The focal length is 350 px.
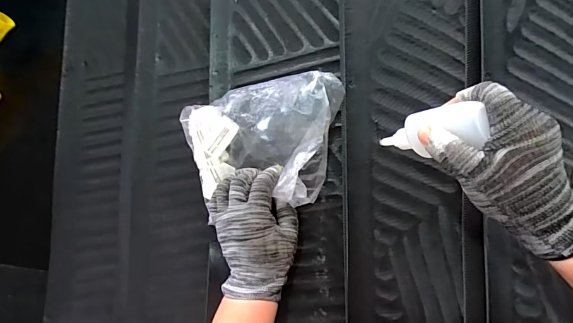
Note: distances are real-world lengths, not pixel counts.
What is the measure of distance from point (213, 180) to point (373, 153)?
0.631 feet

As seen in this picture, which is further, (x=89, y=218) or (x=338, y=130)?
(x=89, y=218)

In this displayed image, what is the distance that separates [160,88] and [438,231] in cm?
37.5

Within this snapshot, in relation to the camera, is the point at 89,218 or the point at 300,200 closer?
the point at 300,200

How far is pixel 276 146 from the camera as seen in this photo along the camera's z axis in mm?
416

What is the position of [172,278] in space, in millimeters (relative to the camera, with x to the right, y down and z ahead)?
(-145, 148, 451)

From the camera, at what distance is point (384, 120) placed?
1.259ft

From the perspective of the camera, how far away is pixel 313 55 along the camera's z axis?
41.0 cm

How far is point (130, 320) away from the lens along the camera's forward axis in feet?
1.471

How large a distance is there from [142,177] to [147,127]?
0.065m

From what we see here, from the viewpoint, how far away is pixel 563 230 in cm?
25.7

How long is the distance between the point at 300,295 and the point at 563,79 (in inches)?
14.88

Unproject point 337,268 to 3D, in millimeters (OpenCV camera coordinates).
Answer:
(58, 120, 400)

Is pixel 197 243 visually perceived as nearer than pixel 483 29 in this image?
No

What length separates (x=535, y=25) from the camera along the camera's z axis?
0.379m

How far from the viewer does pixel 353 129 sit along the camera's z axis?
380 mm

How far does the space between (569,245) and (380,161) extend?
174 millimetres

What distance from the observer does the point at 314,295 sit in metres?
0.406

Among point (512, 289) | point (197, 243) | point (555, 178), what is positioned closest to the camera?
point (555, 178)

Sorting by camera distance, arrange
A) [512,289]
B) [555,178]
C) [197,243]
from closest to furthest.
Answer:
[555,178] → [512,289] → [197,243]

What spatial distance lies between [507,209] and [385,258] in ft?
0.473

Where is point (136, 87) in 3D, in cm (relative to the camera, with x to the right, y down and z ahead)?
(-19.3, -9.6, 45.3)

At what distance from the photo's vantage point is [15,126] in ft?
1.687
